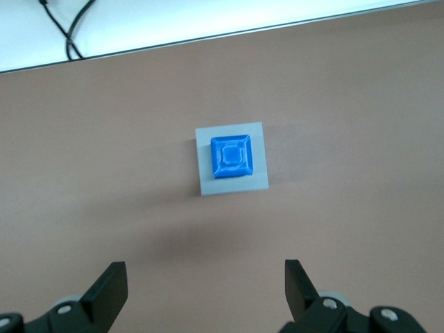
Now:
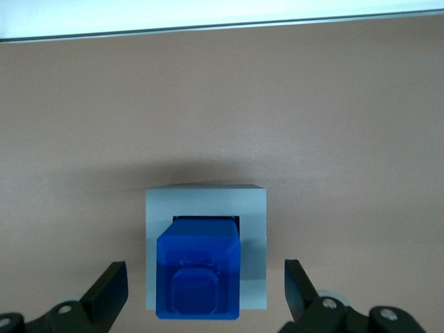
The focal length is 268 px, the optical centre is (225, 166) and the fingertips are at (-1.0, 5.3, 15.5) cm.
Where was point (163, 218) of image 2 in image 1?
[206, 143]
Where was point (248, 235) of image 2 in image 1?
[254, 146]
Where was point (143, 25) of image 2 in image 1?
[175, 38]
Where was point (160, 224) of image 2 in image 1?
[205, 146]
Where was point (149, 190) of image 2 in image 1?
[197, 129]
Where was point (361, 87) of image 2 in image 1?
[317, 65]
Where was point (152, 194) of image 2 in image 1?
[199, 130]
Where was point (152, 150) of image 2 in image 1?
[190, 117]
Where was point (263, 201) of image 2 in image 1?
[261, 128]
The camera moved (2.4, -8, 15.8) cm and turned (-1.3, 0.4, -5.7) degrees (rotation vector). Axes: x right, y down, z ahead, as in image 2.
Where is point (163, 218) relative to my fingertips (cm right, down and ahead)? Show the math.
Match in image 1: (206, 143)
Lens distortion: small
Corrected for the turn = (206, 143) rotated by (1.3, -0.4, 5.7) degrees = (207, 135)
Disparity in y = 135 - 218 = -83 px
Pixels from centre = 135 - 166 = -31 px
Depth = (focal length · move down - pixels from centre · move ahead) / disparity = (268 · (-8) - (-31) · 15.8) / (-83) = (-2144 - (-489.8)) / (-83) = -1654.2 / (-83) = 19.9 cm
Right of the camera = (x - centre x) · depth / focal length = (163 - 225) · 19.9 / 268 = -4.6 cm
Down from the camera = (y - centre y) · depth / focal length = (218 - 166) · 19.9 / 268 = 3.9 cm
Offset = (right, down, depth) - fingertips = (-4.6, 3.9, 19.9) - (-1.0, 5.3, 15.5) = (-3.6, -1.4, 4.4) cm
If I closed now, would that point be between the fingertips? no
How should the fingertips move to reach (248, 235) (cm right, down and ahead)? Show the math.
Match in image 1: (254, 146)
Lens distortion: small
Corrected for the turn = (254, 146) rotated by (1.3, -0.4, 5.7) degrees = (254, 143)
Disparity in y = 143 - 235 = -92 px
Pixels from centre = 143 - 166 = -23 px
Depth = (focal length · move down - pixels from centre · move ahead) / disparity = (268 · (-8) - (-23) · 15.8) / (-92) = (-2144 - (-363.4)) / (-92) = -1780.6 / (-92) = 19.4 cm
Right of the camera = (x - centre x) · depth / focal length = (248 - 225) · 19.4 / 268 = 1.7 cm
Down from the camera = (y - centre y) · depth / focal length = (235 - 166) · 19.4 / 268 = 5.0 cm
Offset = (right, down, depth) - fingertips = (1.7, 5.0, 19.4) - (-1.0, 5.3, 15.5) = (2.7, -0.3, 3.9) cm
If I closed now, would that point be between the fingertips? no
